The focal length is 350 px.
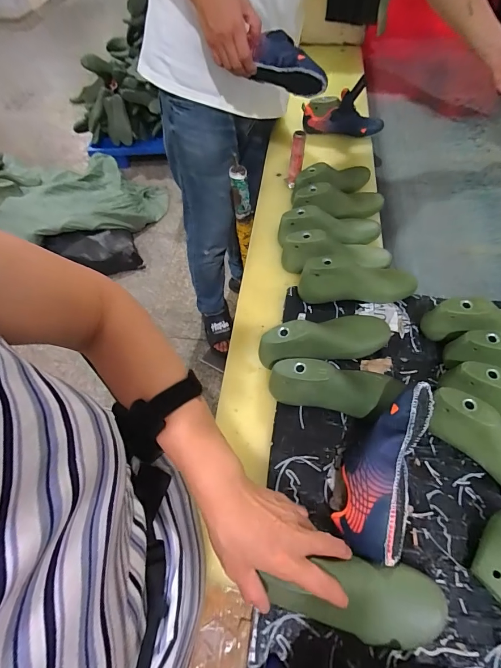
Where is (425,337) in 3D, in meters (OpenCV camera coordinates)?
(0.287, 0.002, 0.552)

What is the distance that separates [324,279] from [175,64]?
571mm

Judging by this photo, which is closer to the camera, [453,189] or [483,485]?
[483,485]

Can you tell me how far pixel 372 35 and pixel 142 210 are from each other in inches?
49.36

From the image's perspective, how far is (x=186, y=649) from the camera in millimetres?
335

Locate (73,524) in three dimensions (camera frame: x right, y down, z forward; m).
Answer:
(-0.089, 0.096, 0.194)

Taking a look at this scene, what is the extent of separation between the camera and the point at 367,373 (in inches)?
19.86

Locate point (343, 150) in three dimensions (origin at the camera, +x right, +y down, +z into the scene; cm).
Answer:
(24.4, -47.9, 86.8)

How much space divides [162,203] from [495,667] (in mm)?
1970

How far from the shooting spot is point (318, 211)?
630 mm

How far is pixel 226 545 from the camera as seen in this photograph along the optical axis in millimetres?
333

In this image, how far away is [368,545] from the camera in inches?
15.06

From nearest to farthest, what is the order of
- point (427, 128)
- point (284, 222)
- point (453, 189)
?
point (284, 222) < point (453, 189) < point (427, 128)

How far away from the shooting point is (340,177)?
2.425 feet

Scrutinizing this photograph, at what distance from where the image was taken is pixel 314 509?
442 mm

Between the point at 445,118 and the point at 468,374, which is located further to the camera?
the point at 445,118

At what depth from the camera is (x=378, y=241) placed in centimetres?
67.7

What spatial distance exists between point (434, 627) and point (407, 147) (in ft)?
3.67

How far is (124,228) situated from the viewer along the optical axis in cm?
170.5

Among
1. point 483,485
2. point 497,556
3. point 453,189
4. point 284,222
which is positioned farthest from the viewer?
point 453,189

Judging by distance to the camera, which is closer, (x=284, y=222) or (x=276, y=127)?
(x=284, y=222)

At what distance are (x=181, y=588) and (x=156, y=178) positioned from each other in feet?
6.76

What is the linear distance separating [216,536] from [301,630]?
15.8 centimetres
